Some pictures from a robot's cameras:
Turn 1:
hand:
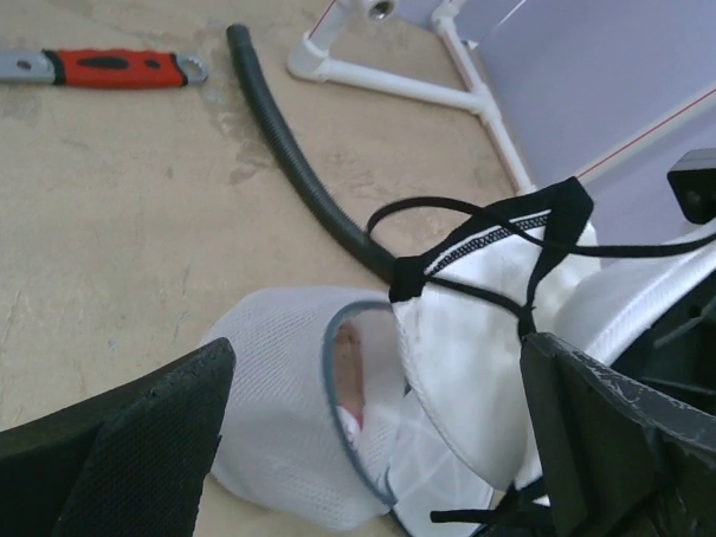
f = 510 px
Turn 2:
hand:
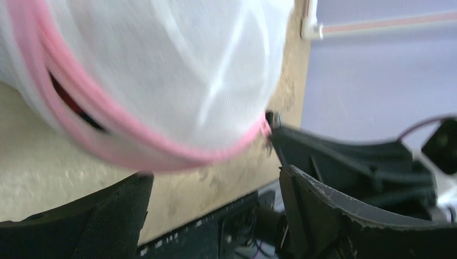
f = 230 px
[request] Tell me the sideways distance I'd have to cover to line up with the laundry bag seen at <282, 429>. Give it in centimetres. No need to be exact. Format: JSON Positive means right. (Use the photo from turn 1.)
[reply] {"right_cm": -7}
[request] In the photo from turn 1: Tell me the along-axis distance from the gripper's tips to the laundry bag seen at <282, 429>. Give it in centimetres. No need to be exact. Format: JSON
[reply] {"estimate_cm": 4}
